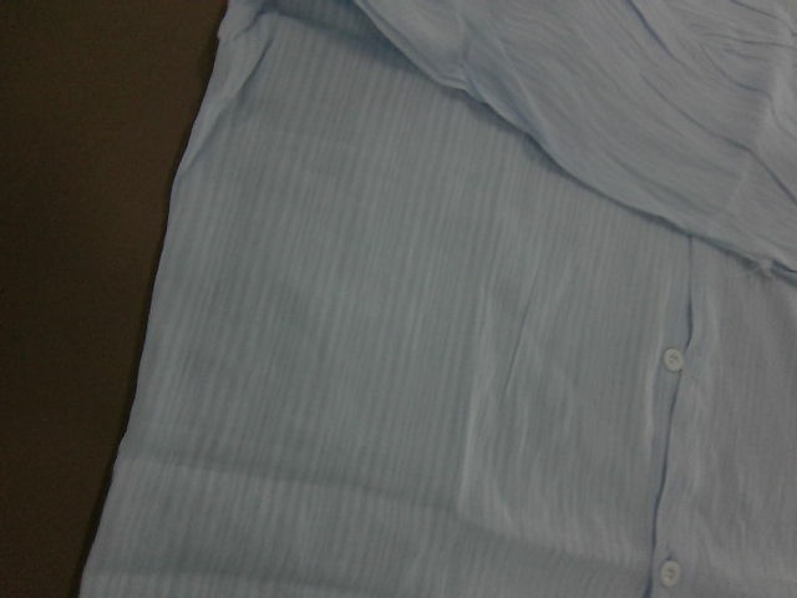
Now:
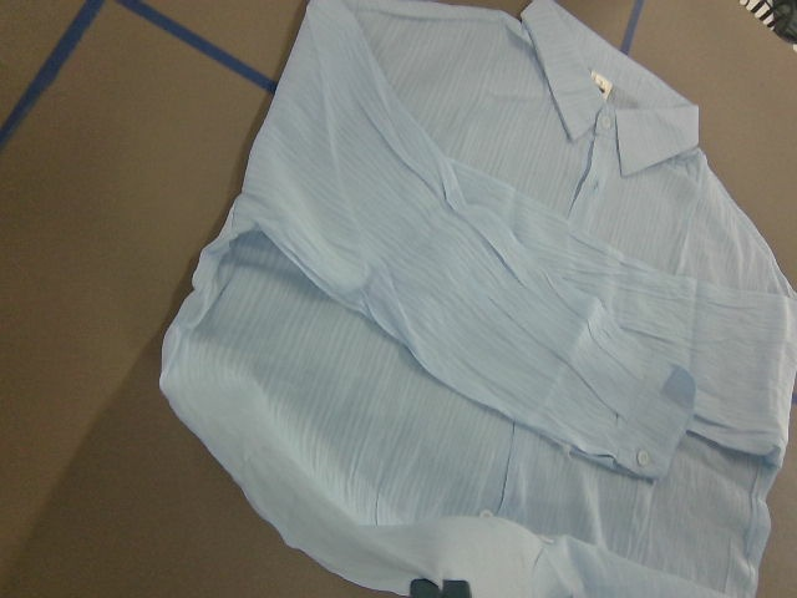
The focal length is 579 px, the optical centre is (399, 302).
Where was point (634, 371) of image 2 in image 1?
out of view
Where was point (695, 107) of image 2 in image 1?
out of view
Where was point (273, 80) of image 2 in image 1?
out of view
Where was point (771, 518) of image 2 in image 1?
out of view
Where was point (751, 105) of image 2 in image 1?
out of view
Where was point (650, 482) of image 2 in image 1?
out of view
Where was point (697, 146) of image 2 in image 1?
out of view
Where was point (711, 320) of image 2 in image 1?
out of view
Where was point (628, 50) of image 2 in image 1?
out of view
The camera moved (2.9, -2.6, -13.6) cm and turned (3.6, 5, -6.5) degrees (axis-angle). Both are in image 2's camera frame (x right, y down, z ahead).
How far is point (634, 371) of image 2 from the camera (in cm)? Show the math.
Match in image 1: out of view, so can't triangulate
Depth: about 51.4 cm
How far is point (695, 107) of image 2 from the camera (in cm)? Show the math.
Match in image 1: out of view, so can't triangulate
Depth: about 60.1 cm
